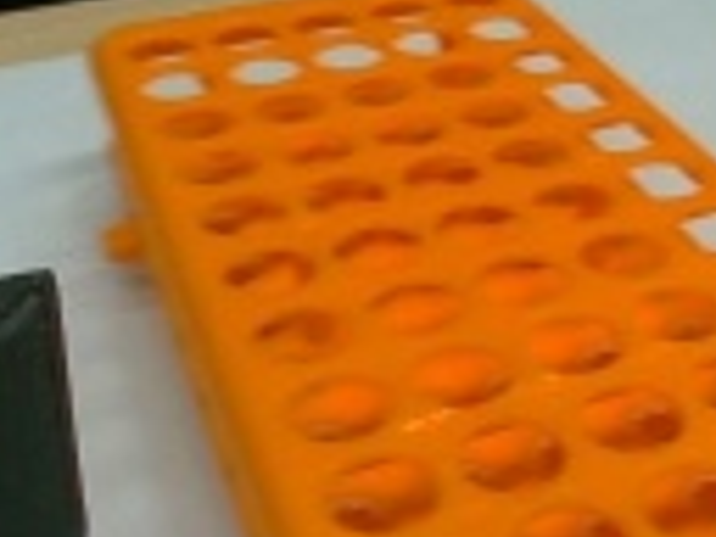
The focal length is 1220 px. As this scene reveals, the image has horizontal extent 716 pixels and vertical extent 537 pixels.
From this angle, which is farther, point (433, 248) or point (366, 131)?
point (366, 131)

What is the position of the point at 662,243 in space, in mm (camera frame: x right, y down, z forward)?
(64, -5, 248)

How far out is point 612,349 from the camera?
22.5 cm

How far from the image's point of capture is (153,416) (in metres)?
0.290

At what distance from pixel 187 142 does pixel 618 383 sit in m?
0.128

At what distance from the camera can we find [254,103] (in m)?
0.311

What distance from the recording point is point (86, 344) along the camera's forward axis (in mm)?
314

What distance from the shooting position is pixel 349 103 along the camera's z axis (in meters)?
0.308

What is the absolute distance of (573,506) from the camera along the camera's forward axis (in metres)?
0.192

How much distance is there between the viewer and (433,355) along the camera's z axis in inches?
8.89

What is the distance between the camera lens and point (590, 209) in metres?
0.268

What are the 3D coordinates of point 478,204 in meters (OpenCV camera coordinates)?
(0.027, -0.014, 0.267)

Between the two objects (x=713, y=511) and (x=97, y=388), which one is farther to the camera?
(x=97, y=388)

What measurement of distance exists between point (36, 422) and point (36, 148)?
1.066 feet

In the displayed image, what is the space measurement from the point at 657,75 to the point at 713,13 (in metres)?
0.059

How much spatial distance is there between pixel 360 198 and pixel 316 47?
0.072 meters

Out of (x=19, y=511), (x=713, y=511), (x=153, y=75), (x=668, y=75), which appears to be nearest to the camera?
(x=19, y=511)
